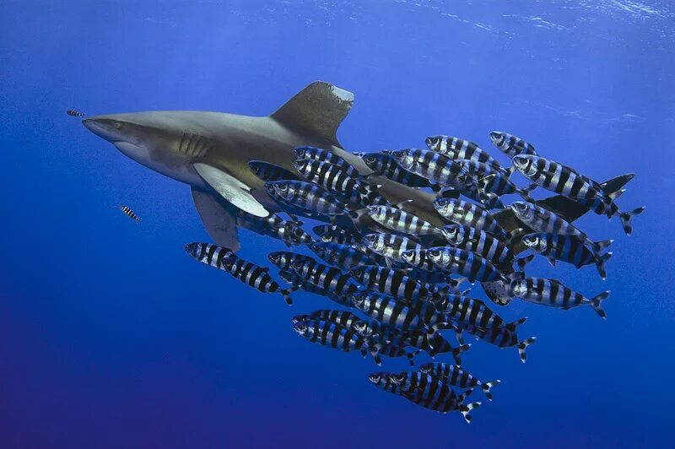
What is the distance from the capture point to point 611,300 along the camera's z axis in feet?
170

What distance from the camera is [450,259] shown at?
4.16 metres

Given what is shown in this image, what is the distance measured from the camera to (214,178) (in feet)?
18.7

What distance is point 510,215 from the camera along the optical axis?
4.92m

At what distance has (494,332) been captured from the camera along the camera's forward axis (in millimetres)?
4680

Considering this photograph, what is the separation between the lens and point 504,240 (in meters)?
4.73

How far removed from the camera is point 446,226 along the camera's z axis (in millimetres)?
4285

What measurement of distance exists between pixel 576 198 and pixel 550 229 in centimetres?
33

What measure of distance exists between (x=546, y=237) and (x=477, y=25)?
2678 cm

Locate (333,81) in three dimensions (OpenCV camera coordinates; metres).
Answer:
(-0.35, -13.01, 50.06)

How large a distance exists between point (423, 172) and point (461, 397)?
2.16m

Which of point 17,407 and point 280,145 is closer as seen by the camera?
point 280,145

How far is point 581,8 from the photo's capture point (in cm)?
2331

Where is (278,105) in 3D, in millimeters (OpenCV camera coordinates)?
(-6710, -13662, 62969)

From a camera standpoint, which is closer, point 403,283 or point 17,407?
point 403,283

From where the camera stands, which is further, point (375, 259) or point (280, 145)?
point (280, 145)

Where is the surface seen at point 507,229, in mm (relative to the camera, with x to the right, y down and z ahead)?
(1524, 42, 4934)

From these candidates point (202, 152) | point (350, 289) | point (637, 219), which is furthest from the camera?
point (637, 219)

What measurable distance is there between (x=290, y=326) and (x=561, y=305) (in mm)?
25323

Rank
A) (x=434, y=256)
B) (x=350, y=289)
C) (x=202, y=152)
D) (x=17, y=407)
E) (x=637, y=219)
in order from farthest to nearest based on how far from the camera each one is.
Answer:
(x=637, y=219) → (x=17, y=407) → (x=202, y=152) → (x=350, y=289) → (x=434, y=256)

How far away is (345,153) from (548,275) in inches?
1670

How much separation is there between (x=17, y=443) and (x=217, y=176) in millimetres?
12788

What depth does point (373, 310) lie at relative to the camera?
449 cm
